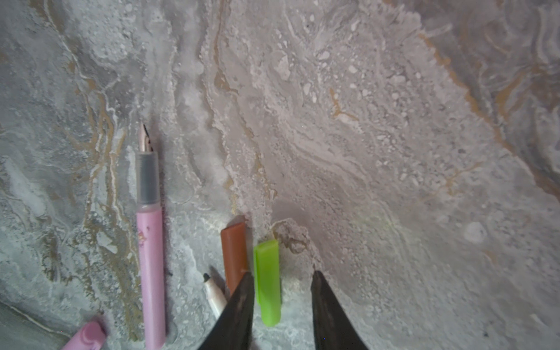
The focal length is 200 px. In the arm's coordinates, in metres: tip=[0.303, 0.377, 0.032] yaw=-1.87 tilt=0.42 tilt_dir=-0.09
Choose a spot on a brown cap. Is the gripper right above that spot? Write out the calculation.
Brown cap: pixel (234, 248)
Spot straight below the gripper: (283, 269)
Gap right in the picture ≈ -0.025 m
Gap up in the picture ≈ 0.012 m
Picture right, in the arm's axes = (cos(yaw), sin(yaw)) = (cos(-1.87), sin(-1.87)) = (-0.295, -0.956)
Picture up, in the arm's axes = (-sin(yaw), cos(yaw)) = (0.956, -0.295)
Move = gap right × picture right + gap up × picture up = -0.025 × (-0.295, -0.956) + 0.012 × (0.956, -0.295) = (0.019, 0.020) m
Goal = tip + move = (0.303, 0.377) + (0.019, 0.020) = (0.322, 0.397) m
Distance to move = √(0.019² + 0.020²) = 0.028 m
Lined up (within 0.02 m)? 0.028 ≥ 0.02, so no
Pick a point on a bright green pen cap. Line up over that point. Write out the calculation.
Bright green pen cap: pixel (265, 252)
Spot straight below the gripper: (283, 269)
Gap right in the picture ≈ -0.009 m
Gap up in the picture ≈ 0.011 m
Picture right, in the arm's axes = (cos(yaw), sin(yaw)) = (cos(-1.87), sin(-1.87)) = (-0.295, -0.956)
Picture up, in the arm's axes = (-sin(yaw), cos(yaw)) = (0.956, -0.295)
Move = gap right × picture right + gap up × picture up = -0.009 × (-0.295, -0.956) + 0.011 × (0.956, -0.295) = (0.013, 0.005) m
Goal = tip + move = (0.303, 0.377) + (0.013, 0.005) = (0.316, 0.382) m
Distance to move = √(0.013² + 0.005²) = 0.014 m
Lined up already (within 0.02 m)? 0.014 < 0.02, so yes
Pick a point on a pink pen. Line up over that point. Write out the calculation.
Pink pen: pixel (148, 214)
Spot straight below the gripper: (283, 269)
Gap right in the picture ≈ -0.071 m
Gap up in the picture ≈ 0.028 m
Picture right, in the arm's axes = (cos(yaw), sin(yaw)) = (cos(-1.87), sin(-1.87)) = (-0.295, -0.956)
Picture up, in the arm's axes = (-sin(yaw), cos(yaw)) = (0.956, -0.295)
Move = gap right × picture right + gap up × picture up = -0.071 × (-0.295, -0.956) + 0.028 × (0.956, -0.295) = (0.048, 0.060) m
Goal = tip + move = (0.303, 0.377) + (0.048, 0.060) = (0.351, 0.437) m
Distance to move = √(0.048² + 0.060²) = 0.077 m
Lined up already (within 0.02 m)? 0.077 ≥ 0.02, so no
